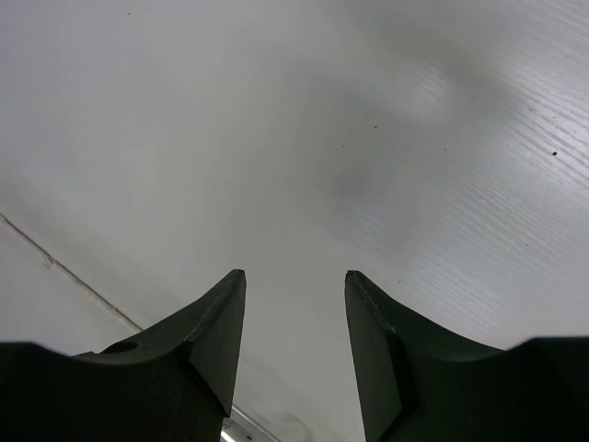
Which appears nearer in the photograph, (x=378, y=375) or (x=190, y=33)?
(x=378, y=375)

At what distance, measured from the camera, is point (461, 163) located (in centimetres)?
23.1

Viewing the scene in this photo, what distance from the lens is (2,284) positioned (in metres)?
0.517

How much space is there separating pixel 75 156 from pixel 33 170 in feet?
0.262

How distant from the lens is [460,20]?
0.204m

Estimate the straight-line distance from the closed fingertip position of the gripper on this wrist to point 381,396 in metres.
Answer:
0.069

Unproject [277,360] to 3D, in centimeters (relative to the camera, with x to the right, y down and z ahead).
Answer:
(-2.4, 13.5, 36.1)

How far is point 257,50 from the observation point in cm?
25.6

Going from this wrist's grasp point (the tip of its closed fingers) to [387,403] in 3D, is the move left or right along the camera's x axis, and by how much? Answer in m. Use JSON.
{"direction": "right", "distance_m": 0.022}

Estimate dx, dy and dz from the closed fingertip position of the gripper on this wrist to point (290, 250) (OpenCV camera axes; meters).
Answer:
(-0.006, 0.000, 0.159)

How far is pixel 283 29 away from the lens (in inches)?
9.60

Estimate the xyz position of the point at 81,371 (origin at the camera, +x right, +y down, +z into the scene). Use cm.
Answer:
(-2.6, 1.7, 4.2)

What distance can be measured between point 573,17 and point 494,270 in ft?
0.497

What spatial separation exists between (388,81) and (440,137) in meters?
0.049

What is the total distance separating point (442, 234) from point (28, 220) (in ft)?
1.556

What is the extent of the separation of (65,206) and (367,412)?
41.8 cm

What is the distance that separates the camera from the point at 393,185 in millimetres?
254

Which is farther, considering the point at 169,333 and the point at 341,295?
the point at 341,295

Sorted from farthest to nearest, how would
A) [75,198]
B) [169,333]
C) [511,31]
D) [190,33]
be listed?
[75,198], [190,33], [511,31], [169,333]

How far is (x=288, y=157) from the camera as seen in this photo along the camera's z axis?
27.7 centimetres

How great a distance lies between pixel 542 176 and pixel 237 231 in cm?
23.0

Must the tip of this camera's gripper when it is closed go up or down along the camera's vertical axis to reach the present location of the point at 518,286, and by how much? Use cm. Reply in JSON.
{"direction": "down", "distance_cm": 2.0}

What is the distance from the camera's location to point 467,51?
0.208 meters

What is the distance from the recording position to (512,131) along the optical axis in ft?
0.703

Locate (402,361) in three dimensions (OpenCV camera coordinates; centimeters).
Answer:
(2.0, 2.6, 7.0)

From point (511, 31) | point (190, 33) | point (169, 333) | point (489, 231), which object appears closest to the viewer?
point (169, 333)

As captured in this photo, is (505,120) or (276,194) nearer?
(505,120)
